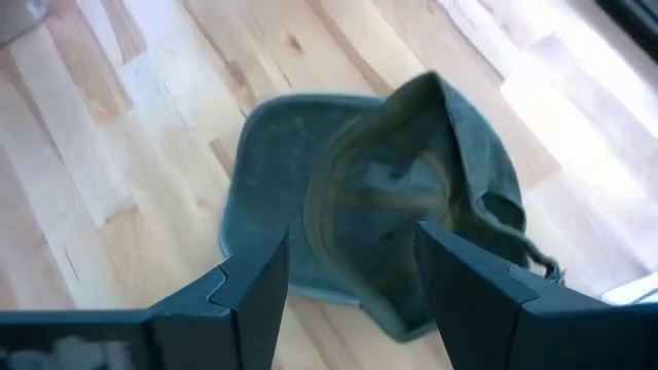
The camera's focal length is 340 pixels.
Should you shift left or right to be lined up with the green hat at (x=401, y=195)?
right
Going 0.2 metres along the direction the fingers point: short of the green hat at (x=401, y=195) still? Yes or no?
no
